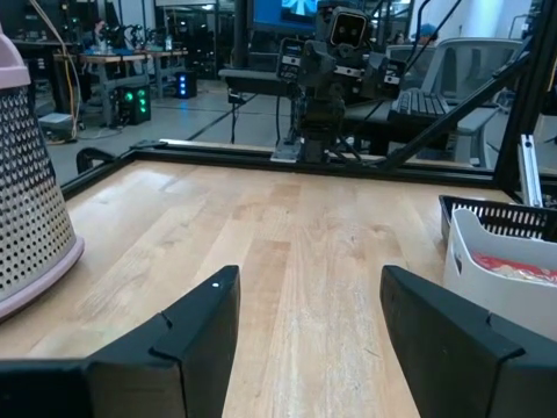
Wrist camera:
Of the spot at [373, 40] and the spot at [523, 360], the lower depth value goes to the spot at [523, 360].
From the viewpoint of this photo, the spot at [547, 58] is 61 cm away.
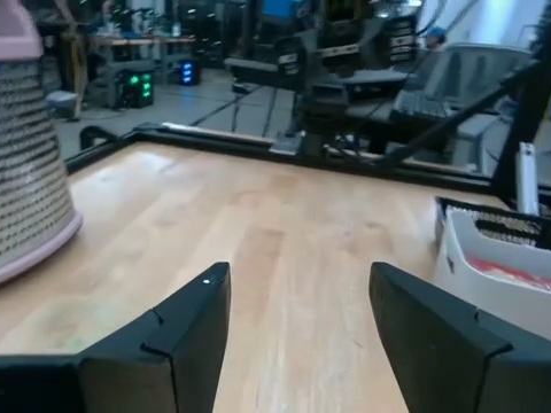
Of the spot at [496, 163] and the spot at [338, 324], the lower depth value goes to the spot at [338, 324].
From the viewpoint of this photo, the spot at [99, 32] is 433 cm away.
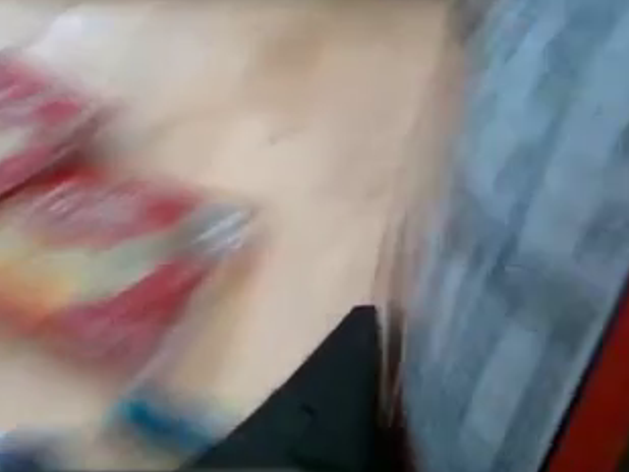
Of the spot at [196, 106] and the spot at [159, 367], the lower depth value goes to the spot at [159, 367].
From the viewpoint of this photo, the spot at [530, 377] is 6 cm away.
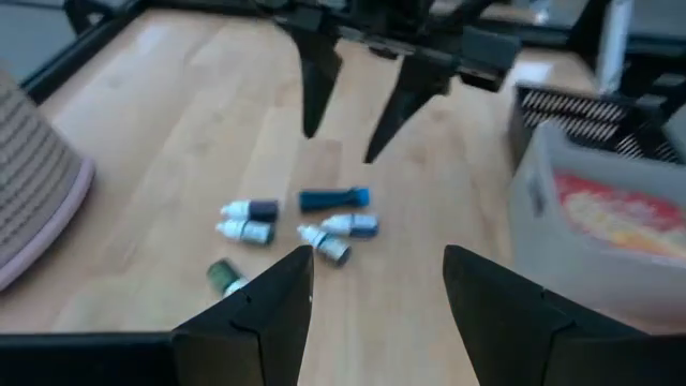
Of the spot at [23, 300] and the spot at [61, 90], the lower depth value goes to the spot at [23, 300].
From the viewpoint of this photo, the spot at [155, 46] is 49 cm away.
